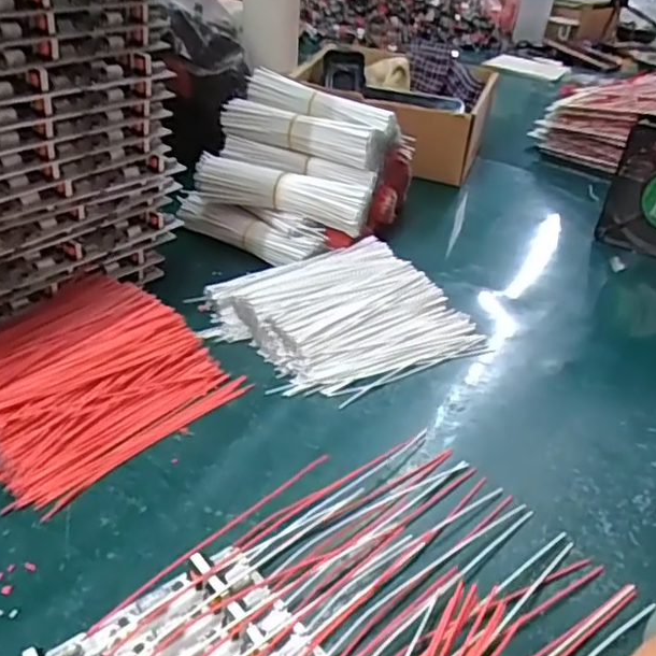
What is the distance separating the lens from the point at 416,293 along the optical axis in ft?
1.696

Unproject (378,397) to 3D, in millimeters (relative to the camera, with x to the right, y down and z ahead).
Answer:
(33, 46, 431)

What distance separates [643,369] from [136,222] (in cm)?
41.0

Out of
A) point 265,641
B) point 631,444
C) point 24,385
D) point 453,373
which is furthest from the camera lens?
point 453,373

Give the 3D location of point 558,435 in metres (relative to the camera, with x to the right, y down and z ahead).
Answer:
(0.145, 0.067, 0.411)

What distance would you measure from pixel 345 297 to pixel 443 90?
45.3cm

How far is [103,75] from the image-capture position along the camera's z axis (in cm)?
40.4

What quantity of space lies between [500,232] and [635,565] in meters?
0.394

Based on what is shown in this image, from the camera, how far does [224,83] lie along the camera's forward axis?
69.9 centimetres

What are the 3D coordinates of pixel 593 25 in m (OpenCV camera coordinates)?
(0.633, -0.723, 1.556)

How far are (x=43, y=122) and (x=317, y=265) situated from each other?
8.82 inches

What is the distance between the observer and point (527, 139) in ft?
2.860

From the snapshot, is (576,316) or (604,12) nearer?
(576,316)

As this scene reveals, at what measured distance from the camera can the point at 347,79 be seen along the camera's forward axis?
83.2cm

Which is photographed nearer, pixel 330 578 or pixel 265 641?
pixel 265 641

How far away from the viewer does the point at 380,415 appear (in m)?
0.417

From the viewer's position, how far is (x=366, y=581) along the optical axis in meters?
0.316

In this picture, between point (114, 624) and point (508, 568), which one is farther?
point (508, 568)

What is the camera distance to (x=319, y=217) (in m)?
0.552

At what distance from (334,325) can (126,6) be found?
0.252 m

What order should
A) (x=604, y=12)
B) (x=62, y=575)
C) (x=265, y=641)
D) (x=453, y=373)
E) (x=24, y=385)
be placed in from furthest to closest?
(x=604, y=12), (x=453, y=373), (x=24, y=385), (x=62, y=575), (x=265, y=641)

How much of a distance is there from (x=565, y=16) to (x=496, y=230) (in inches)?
48.18

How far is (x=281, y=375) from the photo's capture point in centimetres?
44.1
